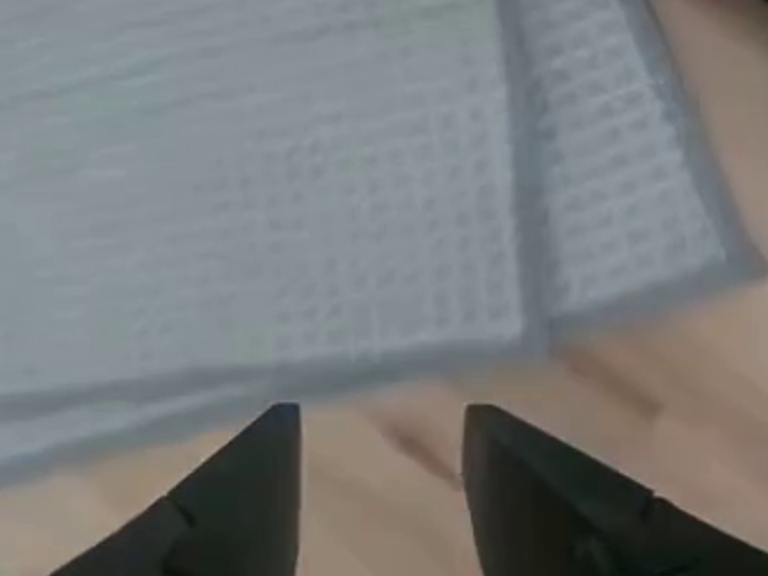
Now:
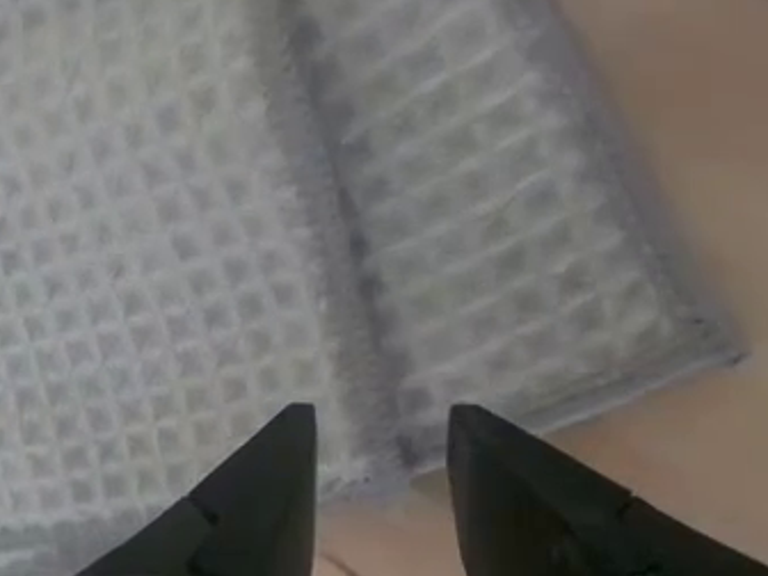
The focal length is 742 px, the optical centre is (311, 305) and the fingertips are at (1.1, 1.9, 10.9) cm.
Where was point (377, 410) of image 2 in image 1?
[534, 295]
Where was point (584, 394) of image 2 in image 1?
[667, 293]
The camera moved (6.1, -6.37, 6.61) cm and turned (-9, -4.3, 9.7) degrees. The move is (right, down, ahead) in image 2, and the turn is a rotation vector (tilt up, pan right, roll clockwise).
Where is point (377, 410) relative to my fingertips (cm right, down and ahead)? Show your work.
Match in image 1: (534, 295)
Lens distortion: small
Corrected for the turn = (534, 295) rotated by (9, 4.3, -9.7) degrees = (586, 132)
Shift in y = 132 - 410 = -278 px
Pixels from centre = 132 - 305 = -173 px
Depth = (focal length · move down - pixels from centre · move ahead) / shift = (742 · (-6.37) - (-173) · 6.61) / (-278) = (-4726.54 - (-1143.53)) / (-278) = -3583.01 / (-278) = 12.9 cm
Right of the camera = (x - centre x) · depth / focal length = (377 - 311) · 12.9 / 742 = 1.1 cm
Down from the camera = (y - centre y) · depth / focal length = (410 - 305) · 12.9 / 742 = 1.8 cm
Offset = (right, down, depth) - fingertips = (1.1, 1.8, 12.9) - (1.1, 1.9, 10.9) = (0.0, -0.1, 2.0) cm
Is that point where the fingertips would close? no
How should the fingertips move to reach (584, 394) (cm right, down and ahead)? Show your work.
Match in image 1: (667, 293)
Lens distortion: small
Corrected for the turn = (667, 293) rotated by (9, 4.3, -9.7) degrees = (729, 104)
Shift in y = 104 - 394 = -290 px
Pixels from centre = 104 - 305 = -201 px
Depth = (focal length · move down - pixels from centre · move ahead) / shift = (742 · (-6.37) - (-201) · 6.61) / (-290) = (-4726.54 - (-1328.61)) / (-290) = -3397.93 / (-290) = 11.7 cm
Right of the camera = (x - centre x) · depth / focal length = (584 - 311) · 11.7 / 742 = 4.3 cm
Down from the camera = (y - centre y) · depth / focal length = (394 - 305) · 11.7 / 742 = 1.4 cm
Offset = (right, down, depth) - fingertips = (4.3, 1.4, 11.7) - (1.1, 1.9, 10.9) = (3.2, -0.5, 0.8) cm
Is that point where the fingertips would close? maybe
